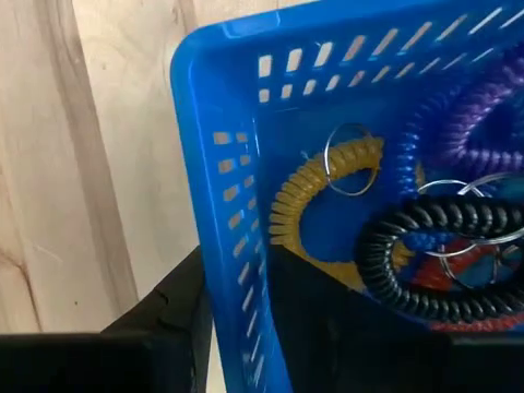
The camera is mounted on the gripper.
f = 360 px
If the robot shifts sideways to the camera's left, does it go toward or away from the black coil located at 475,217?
Away from
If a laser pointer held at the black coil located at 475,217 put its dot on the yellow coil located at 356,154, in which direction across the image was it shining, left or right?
Left
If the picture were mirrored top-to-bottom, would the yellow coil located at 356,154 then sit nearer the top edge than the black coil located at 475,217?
No
